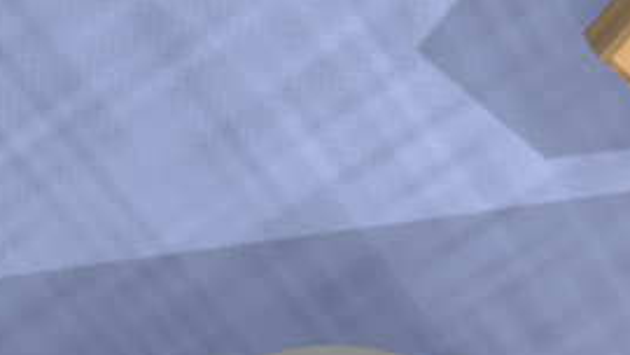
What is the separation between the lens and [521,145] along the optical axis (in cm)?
18.6

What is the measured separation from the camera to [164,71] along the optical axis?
0.622ft

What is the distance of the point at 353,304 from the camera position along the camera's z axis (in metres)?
0.200

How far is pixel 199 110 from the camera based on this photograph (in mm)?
191

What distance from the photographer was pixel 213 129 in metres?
0.192
